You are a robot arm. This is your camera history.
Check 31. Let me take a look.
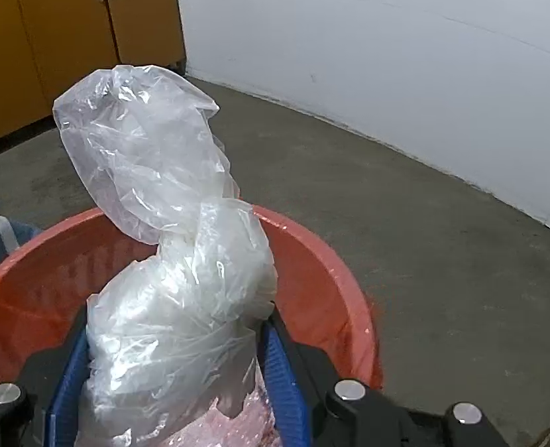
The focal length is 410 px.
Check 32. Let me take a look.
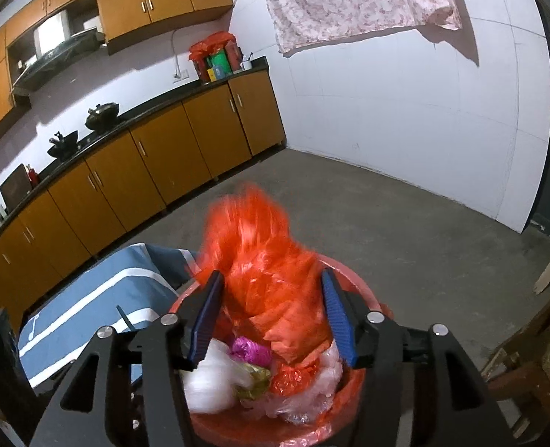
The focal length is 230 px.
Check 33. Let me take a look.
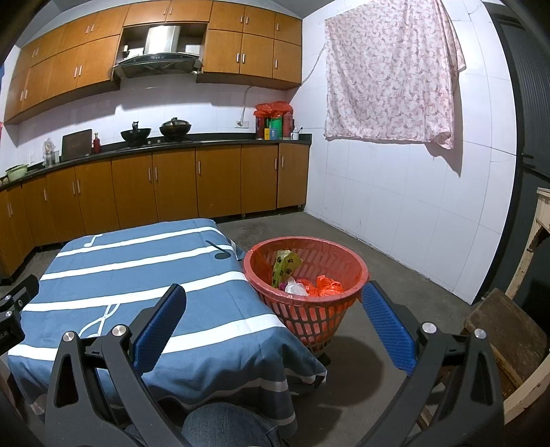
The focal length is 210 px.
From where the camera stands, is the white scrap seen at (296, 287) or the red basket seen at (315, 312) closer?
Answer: red basket
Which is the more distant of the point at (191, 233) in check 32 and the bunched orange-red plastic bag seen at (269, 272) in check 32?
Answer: point at (191, 233) in check 32
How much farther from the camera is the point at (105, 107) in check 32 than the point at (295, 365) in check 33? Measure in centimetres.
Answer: 84
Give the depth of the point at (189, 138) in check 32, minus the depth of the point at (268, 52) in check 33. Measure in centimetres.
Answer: -22
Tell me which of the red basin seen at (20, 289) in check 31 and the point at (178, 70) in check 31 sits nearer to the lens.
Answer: red basin seen at (20, 289) in check 31
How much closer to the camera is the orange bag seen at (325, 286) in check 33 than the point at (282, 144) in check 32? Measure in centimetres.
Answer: 150
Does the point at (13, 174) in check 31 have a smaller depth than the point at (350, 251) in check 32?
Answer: Nope
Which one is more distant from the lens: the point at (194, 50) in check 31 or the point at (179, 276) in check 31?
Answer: point at (194, 50) in check 31
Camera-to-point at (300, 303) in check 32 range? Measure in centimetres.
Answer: 11
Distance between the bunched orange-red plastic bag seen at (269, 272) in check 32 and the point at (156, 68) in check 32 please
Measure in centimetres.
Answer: 220
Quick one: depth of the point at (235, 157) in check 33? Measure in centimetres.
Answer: 179
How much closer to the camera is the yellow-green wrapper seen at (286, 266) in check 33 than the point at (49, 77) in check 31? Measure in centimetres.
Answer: 93
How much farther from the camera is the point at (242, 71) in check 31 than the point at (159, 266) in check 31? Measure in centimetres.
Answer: 156
